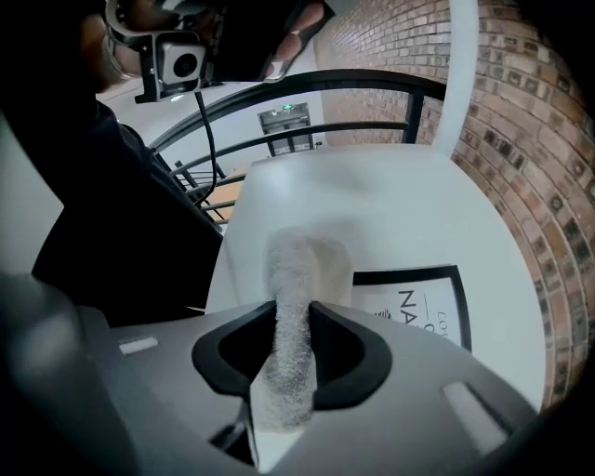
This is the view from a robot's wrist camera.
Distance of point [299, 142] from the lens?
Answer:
473.3 centimeters
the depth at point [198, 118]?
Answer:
50.6 centimeters
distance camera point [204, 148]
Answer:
337.5 centimeters
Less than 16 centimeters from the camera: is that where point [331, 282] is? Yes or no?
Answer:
Yes
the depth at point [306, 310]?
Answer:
9.9 centimeters
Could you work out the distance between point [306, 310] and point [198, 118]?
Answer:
92.4 centimeters
